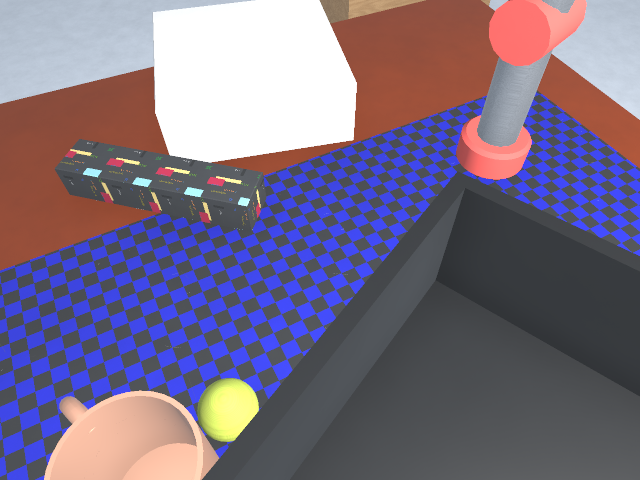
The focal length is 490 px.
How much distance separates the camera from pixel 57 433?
0.36 meters

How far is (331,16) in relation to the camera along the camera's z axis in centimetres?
145.3

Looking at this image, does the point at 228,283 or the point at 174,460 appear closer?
the point at 174,460

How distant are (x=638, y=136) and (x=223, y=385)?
52.4 centimetres

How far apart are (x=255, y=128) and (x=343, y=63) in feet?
0.38

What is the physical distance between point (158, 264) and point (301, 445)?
0.728 ft

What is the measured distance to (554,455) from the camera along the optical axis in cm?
34.5

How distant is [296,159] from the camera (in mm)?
537

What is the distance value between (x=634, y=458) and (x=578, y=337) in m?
0.09

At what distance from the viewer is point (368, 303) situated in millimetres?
287

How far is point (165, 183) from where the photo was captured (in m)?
0.46

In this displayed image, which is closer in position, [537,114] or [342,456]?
[342,456]

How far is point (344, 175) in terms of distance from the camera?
1.708ft

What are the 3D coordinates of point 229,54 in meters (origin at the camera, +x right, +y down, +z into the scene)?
(-0.097, -0.199, 0.529)

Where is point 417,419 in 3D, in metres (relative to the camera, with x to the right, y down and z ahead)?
(0.071, 0.132, 0.362)

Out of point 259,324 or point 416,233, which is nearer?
point 416,233

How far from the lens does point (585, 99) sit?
0.60 m
